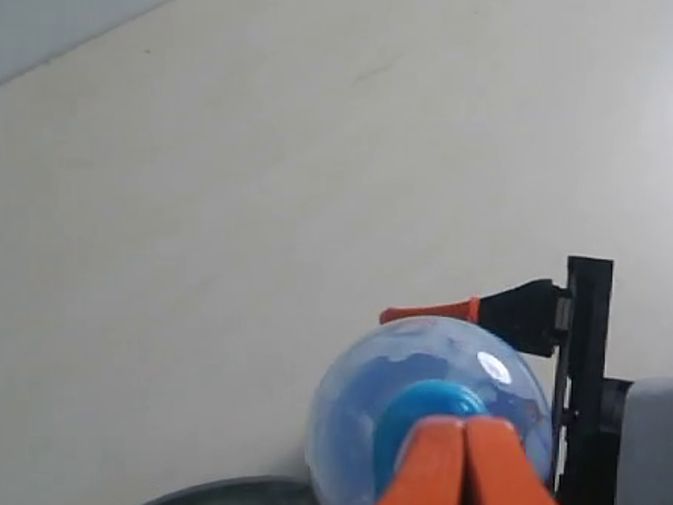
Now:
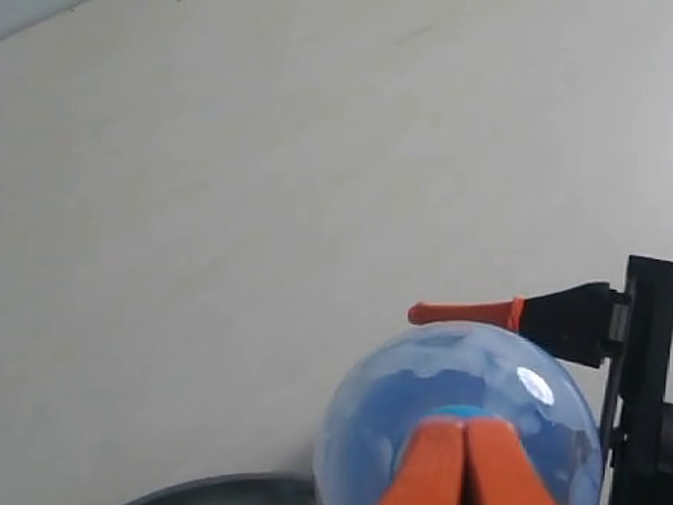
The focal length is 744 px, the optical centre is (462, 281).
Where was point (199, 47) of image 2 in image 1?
[175, 91]
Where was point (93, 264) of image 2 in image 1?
[86, 295]
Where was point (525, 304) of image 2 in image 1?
[481, 301]
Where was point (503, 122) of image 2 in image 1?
[461, 147]
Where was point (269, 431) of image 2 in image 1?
[258, 439]
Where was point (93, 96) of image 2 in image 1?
[77, 141]
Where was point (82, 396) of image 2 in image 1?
[82, 417]
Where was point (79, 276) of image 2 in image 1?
[73, 307]
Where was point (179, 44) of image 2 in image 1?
[156, 89]
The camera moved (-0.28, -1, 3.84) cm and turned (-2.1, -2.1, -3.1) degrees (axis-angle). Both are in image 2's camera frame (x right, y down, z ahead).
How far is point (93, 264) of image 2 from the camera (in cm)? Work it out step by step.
Match in image 1: (86, 295)
Lens distortion: small
With the camera's turn undone = (86, 295) rotated by (2.1, 2.1, 3.1) degrees = (120, 248)
Parallax in x = 120 - 93 = 27 px
Pixels from centre = 120 - 462 = -342 px
Depth = (focal length · move right - pixels from centre · move ahead) / parallax = (744 · (-0.28) - (-342) · 3.84) / 27 = (-208.32 - (-1313.28)) / 27 = 1104.96 / 27 = 40.9 cm
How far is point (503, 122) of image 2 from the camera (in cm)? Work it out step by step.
Match in image 1: (461, 147)
Lens distortion: small
With the camera's turn undone = (461, 147) rotated by (2.1, 2.1, 3.1) degrees = (496, 119)
Parallax in x = 496 - 503 = -7 px, too small to triangulate
Estimated depth ≈ 48.8 cm
